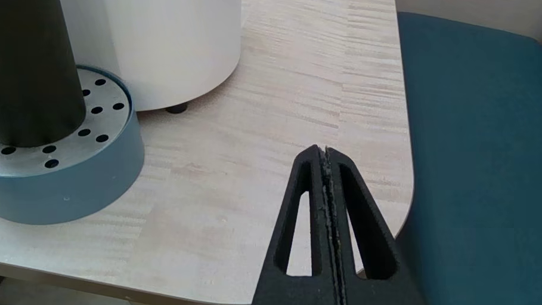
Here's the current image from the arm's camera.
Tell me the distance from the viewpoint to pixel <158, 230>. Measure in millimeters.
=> 261 mm
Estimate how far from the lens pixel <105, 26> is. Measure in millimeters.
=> 281 mm
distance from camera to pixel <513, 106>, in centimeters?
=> 85.5 cm
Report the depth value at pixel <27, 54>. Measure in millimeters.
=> 210 mm
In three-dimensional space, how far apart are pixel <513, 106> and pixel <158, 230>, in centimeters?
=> 88.5 cm
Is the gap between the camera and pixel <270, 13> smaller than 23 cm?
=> No
